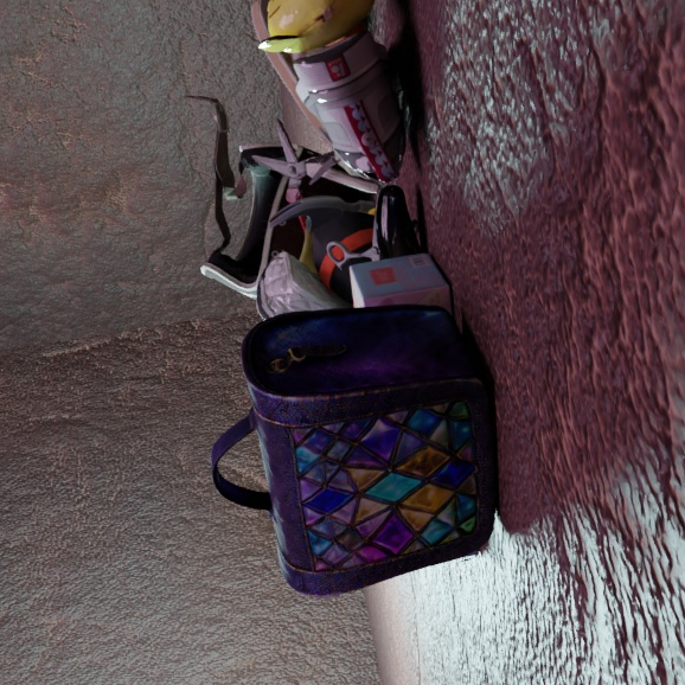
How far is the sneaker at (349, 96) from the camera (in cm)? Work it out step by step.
Edge pixels: (333, 42), (387, 181)
Actual span across the view: about 14.0 cm
Span in pixels = sqrt((387 - 333)^2 + (181 - 42)^2) = 149 px
Focal length: about 1090 px
Distance = focal length * actual span / span in pixels = 1090 * 14.0 / 149 = 102.4 cm
